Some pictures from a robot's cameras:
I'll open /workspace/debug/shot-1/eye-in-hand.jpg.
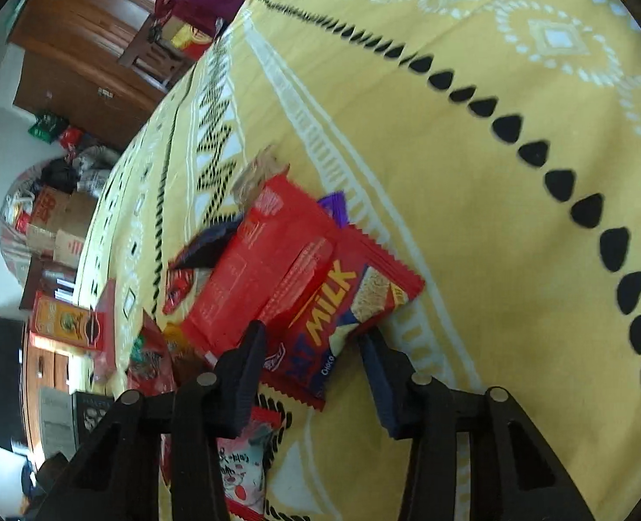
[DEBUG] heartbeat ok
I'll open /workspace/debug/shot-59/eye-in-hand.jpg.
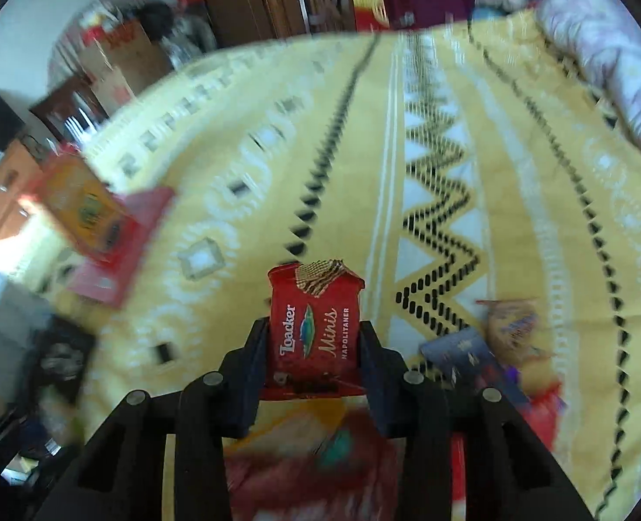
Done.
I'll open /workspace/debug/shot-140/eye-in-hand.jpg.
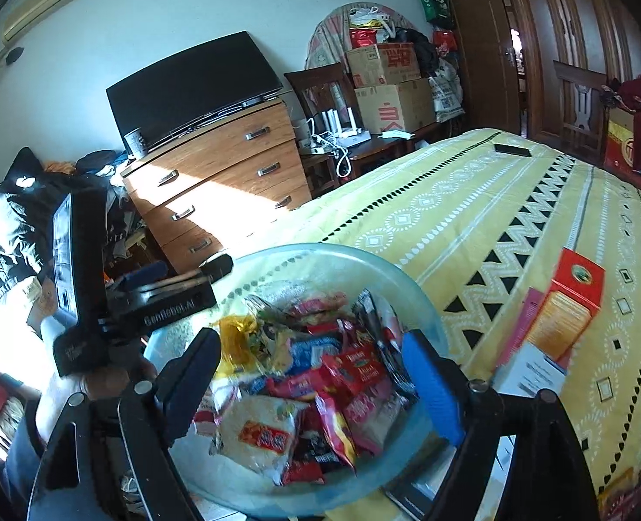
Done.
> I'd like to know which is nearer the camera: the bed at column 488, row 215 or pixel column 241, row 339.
Pixel column 241, row 339.
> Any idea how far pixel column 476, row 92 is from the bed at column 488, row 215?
~220.2cm.
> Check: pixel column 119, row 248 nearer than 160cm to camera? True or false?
True.
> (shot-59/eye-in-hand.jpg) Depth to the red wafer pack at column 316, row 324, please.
~11.3cm.
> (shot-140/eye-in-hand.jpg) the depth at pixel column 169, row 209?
~97.7cm.
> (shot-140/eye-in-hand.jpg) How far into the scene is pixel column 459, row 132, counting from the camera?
~178.2cm.
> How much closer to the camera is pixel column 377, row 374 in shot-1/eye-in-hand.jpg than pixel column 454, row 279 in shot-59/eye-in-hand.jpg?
11.2cm.
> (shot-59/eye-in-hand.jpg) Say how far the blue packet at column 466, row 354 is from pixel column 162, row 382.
~24.0cm.
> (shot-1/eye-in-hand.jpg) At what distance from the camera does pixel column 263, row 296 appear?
~12.9cm.
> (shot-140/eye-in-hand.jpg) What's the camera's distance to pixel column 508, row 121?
~163.9cm.
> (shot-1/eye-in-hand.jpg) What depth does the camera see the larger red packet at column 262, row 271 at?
~13.1cm.
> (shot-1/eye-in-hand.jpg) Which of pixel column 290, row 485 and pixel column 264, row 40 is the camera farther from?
Pixel column 264, row 40.
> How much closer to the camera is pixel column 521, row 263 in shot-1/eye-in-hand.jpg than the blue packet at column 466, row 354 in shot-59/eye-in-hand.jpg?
7.5cm.
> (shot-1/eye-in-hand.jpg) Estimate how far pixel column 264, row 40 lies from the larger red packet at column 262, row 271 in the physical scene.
~42.9cm.
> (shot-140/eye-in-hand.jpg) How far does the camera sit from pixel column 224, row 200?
~110.7cm.
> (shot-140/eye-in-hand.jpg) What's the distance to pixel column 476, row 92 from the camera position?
~179.1cm.
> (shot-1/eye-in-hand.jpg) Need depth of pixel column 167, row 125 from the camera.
~50.4cm.
